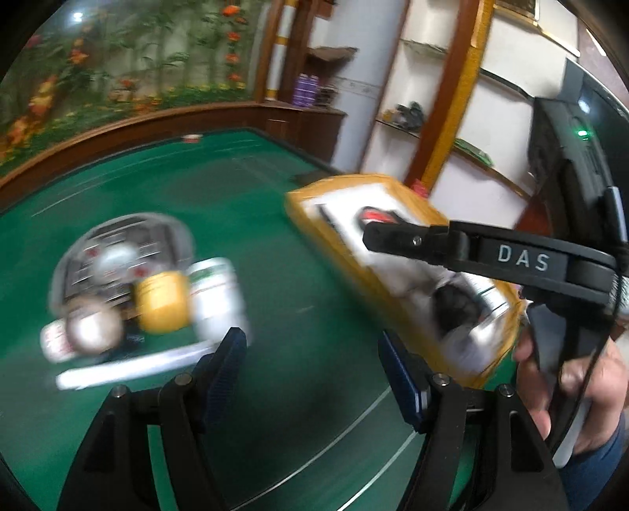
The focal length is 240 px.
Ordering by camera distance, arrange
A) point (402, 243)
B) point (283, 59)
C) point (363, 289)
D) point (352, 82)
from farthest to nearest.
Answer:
point (352, 82) > point (283, 59) > point (363, 289) > point (402, 243)

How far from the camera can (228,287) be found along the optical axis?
0.19 meters

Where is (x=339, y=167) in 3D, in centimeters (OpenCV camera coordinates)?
(19.5, -71.8, 166.8)

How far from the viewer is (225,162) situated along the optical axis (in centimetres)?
41.6

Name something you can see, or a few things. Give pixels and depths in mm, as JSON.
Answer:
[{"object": "bottles", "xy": [218, 298], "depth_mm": 175}, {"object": "yellow-rimmed tray", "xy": [316, 223], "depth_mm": 248}, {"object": "green table", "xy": [243, 188], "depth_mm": 355}]

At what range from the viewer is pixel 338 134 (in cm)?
151.4

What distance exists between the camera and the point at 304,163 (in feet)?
1.56

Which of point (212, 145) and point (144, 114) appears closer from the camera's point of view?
point (212, 145)

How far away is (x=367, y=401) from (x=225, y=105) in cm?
137.9

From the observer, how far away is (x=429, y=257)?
10.5 cm

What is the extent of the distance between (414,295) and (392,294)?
0.07 metres

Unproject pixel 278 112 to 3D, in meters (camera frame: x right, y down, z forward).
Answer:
(-0.197, -0.891, 1.200)

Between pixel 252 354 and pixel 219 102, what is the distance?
1.34 metres

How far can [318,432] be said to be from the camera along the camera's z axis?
144mm

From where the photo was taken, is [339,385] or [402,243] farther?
[339,385]

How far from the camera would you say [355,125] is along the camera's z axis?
1419mm

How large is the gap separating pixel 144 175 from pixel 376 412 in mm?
489

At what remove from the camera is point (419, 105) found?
1.00 m
